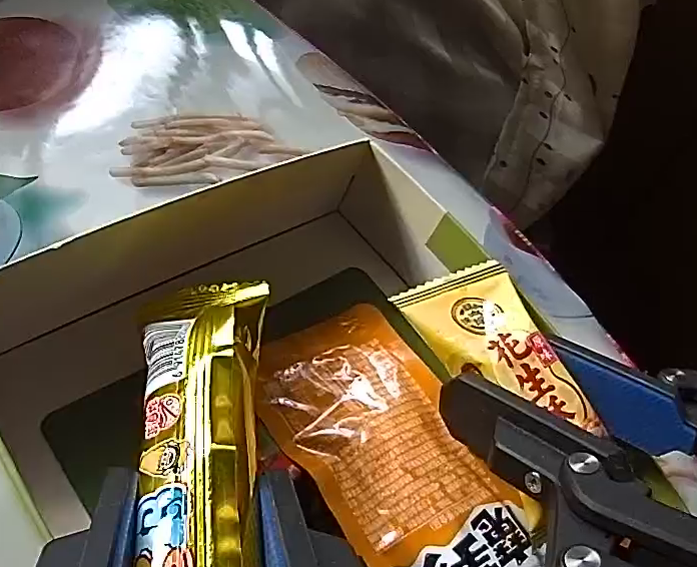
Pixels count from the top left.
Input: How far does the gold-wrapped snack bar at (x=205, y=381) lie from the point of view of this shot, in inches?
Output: 4.6in
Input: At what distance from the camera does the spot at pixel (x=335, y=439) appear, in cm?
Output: 15.6cm
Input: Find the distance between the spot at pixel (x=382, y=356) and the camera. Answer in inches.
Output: 6.8in
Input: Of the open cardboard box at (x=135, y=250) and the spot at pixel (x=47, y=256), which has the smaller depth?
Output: The spot at pixel (x=47, y=256)
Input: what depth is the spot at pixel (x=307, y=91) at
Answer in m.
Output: 0.277m
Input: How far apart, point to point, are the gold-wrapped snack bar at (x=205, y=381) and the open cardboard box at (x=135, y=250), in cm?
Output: 5.9cm
